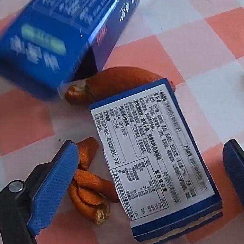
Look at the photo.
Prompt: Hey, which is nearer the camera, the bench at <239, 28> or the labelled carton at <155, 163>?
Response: the labelled carton

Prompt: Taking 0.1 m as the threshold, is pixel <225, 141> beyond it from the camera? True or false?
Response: true

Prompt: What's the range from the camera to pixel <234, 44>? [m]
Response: approximately 0.173 m

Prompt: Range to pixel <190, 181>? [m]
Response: approximately 0.115 m

